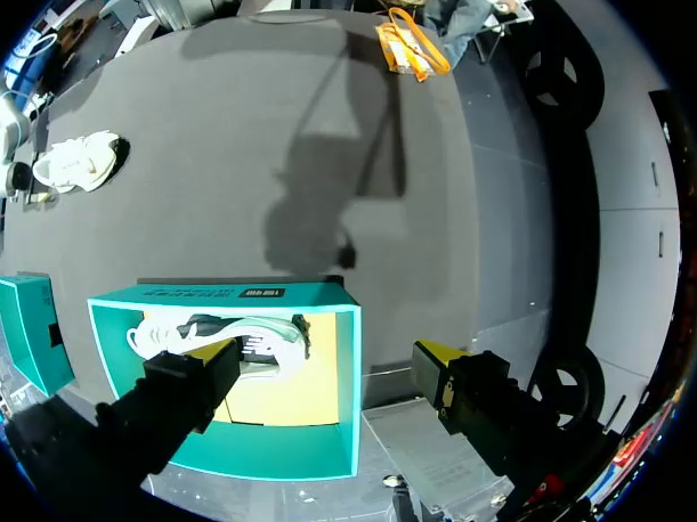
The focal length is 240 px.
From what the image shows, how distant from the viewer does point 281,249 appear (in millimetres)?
361

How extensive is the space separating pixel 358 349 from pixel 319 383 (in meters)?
0.190

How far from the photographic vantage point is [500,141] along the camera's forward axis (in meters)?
1.298

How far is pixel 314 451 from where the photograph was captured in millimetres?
315

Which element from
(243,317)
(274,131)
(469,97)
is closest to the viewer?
(243,317)

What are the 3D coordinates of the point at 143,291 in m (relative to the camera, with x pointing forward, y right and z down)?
(0.261, -0.303, 0.048)

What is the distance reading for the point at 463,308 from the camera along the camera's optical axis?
1.417ft

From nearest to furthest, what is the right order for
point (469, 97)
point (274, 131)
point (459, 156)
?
point (274, 131)
point (459, 156)
point (469, 97)

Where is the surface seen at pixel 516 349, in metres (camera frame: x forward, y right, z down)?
(1.486, 1.341, 0.705)

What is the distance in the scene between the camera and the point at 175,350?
25.9 cm

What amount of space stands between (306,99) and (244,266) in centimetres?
30.2

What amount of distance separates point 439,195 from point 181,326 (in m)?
0.468

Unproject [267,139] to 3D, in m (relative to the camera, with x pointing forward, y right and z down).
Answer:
(0.341, -0.130, -0.198)

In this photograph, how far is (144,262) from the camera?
0.315 m

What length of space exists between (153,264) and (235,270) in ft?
0.538

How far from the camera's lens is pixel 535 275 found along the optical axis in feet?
4.738

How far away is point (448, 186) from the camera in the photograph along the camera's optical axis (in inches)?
15.96

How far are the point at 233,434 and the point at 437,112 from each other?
735 mm

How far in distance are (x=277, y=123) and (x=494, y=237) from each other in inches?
56.79

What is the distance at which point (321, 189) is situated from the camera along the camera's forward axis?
1.196ft

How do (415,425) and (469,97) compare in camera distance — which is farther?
(469,97)

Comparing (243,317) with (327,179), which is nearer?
(243,317)

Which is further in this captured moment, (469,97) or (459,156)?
(469,97)
